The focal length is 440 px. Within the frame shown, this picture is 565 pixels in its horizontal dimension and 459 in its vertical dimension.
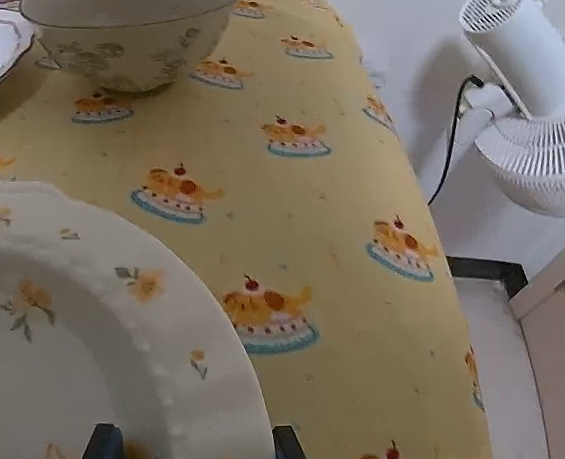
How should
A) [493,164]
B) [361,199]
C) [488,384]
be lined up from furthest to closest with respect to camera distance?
[488,384]
[493,164]
[361,199]

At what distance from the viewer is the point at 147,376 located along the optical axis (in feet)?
0.355

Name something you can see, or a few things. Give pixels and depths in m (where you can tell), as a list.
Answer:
- large bowl [132, 25]: 0.180 m
- white fan [558, 123]

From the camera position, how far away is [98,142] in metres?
0.224

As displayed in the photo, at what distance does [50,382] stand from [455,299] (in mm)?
186

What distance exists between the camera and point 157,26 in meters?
0.185

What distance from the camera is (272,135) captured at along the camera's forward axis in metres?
0.251

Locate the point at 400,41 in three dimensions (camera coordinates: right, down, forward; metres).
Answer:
(0.181, -0.280, 0.588)

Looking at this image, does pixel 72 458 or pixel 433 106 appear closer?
pixel 72 458

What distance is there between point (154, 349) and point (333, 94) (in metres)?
0.232

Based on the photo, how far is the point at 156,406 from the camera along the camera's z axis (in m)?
0.104

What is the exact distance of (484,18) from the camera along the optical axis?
40.9 cm

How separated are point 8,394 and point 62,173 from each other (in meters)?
0.126

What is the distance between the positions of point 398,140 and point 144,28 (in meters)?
0.171

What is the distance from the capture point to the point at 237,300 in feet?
0.592

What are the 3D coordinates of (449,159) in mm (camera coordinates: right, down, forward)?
(224, -101, 554)

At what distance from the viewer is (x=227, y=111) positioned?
25.8 cm
